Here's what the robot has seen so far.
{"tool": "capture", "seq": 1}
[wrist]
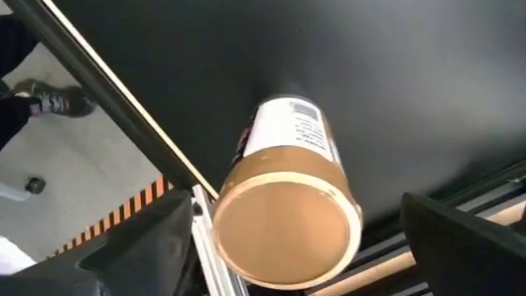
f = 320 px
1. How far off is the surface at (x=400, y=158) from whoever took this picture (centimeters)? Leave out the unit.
22.7
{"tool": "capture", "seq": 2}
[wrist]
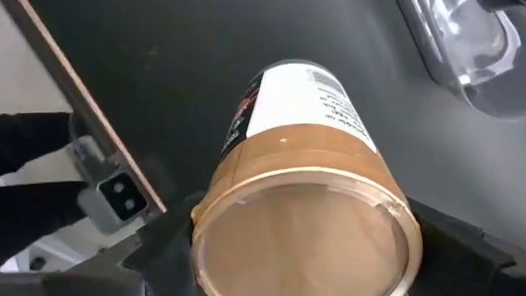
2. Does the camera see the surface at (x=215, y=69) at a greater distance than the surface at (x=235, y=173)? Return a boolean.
true
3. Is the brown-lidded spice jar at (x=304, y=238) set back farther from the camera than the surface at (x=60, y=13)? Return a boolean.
false
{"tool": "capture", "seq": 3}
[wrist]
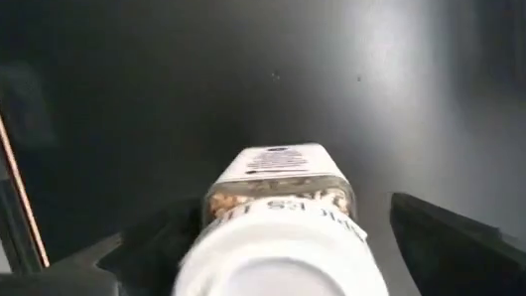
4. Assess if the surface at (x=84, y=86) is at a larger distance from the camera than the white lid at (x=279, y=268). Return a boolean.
true
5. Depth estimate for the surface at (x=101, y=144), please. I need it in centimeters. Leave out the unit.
17.4
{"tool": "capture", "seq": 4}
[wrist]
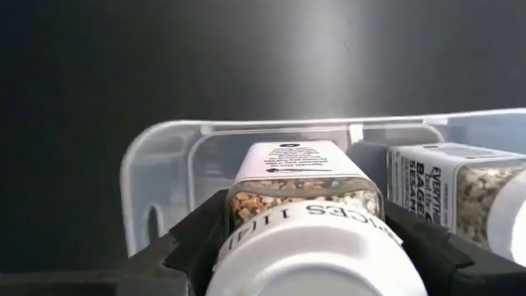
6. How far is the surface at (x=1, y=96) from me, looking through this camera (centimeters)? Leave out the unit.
20.8
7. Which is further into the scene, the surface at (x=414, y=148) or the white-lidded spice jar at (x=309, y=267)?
surface at (x=414, y=148)
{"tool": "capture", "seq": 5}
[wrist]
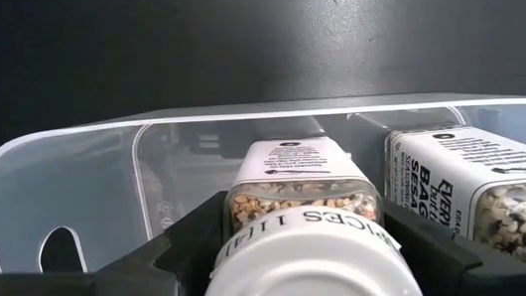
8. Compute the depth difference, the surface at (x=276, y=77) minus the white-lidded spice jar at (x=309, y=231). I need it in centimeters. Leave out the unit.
9.9
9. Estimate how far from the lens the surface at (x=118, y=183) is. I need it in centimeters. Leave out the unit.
17.5
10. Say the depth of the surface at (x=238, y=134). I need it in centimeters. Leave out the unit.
16.7
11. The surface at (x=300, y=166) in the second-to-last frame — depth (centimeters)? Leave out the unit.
9.8
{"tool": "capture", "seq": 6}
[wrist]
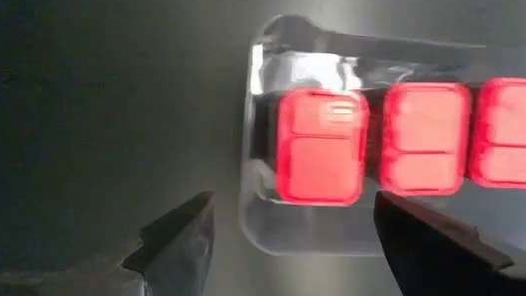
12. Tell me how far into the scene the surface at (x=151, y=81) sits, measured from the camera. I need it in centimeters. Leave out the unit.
25.1
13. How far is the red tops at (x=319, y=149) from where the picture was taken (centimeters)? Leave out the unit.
17.6
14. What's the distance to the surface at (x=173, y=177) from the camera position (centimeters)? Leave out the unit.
26.1
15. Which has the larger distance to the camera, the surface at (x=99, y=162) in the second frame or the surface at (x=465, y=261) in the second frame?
surface at (x=99, y=162) in the second frame
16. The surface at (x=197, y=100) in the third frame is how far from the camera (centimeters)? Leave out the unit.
16.6
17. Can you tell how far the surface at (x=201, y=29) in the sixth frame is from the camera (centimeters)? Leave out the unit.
24.9
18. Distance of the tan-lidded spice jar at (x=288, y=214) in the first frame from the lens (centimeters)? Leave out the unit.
12.2
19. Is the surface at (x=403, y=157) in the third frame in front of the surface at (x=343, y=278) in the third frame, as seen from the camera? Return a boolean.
false
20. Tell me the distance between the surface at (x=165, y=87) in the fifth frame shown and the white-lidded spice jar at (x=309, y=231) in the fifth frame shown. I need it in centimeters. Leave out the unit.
12.5
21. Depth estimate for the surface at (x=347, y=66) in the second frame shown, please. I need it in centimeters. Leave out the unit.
25.2
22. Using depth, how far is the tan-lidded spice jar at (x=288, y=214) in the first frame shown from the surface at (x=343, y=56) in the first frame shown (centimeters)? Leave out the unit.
12.1
